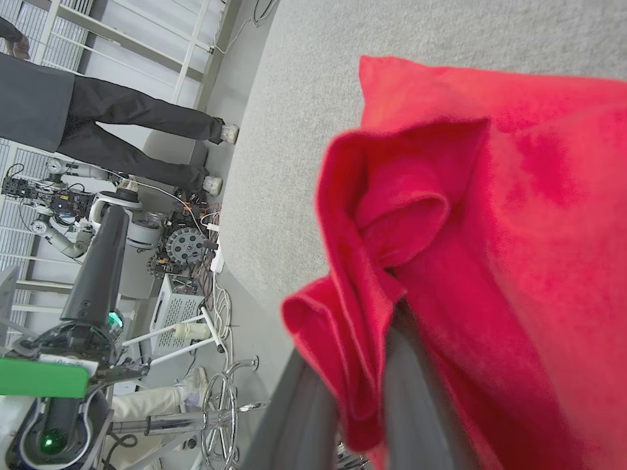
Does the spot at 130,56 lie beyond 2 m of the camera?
Yes.
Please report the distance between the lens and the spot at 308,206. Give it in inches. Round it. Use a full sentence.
The spot at 308,206 is at a depth of 10 in.
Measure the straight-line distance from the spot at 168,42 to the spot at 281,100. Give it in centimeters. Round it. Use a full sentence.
The Euclidean distance from the spot at 168,42 to the spot at 281,100 measures 281 cm.
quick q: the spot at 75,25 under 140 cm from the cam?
No.
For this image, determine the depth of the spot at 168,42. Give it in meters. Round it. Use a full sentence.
Relative to the camera, the spot at 168,42 sits at a depth of 2.56 m.
